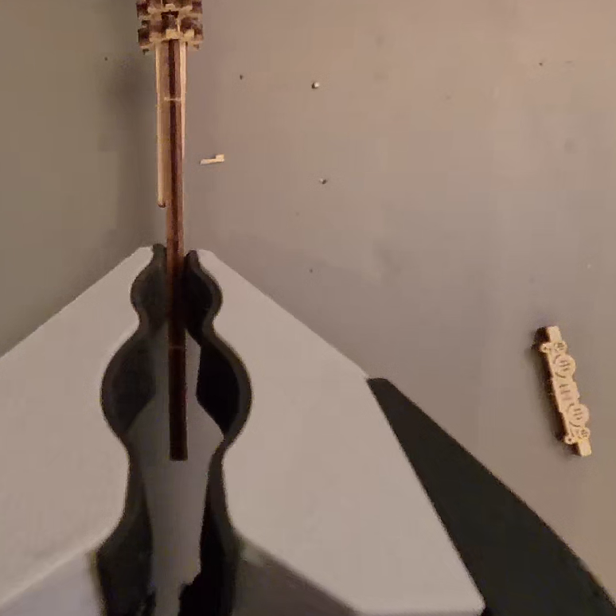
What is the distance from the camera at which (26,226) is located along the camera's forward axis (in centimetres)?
14.3

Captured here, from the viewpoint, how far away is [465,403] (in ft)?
0.560

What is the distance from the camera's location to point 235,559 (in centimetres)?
7.0

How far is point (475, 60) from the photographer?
0.177 m

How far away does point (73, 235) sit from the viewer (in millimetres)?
146

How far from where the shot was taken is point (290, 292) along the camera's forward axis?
160 millimetres

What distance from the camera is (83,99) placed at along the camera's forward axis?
14.8 centimetres

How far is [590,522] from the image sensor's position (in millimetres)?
178
